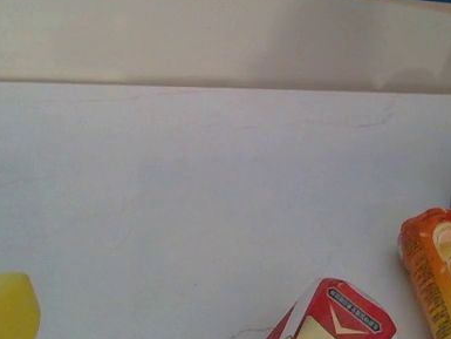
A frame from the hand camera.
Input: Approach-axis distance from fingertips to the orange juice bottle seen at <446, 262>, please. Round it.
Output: 19 centimetres.
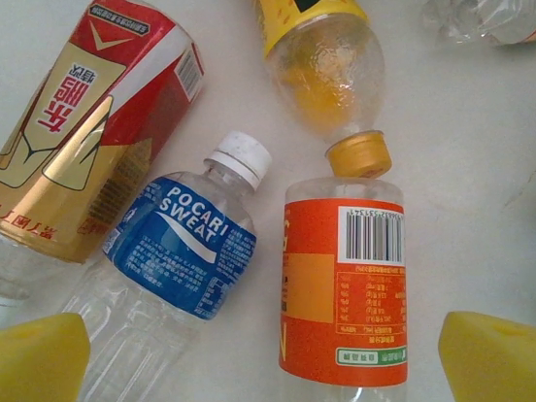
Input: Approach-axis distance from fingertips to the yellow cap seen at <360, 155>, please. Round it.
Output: 11 centimetres.
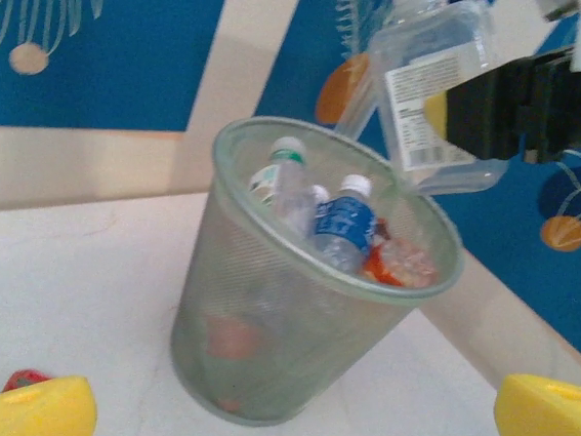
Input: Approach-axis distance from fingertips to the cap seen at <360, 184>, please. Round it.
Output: 34 centimetres.
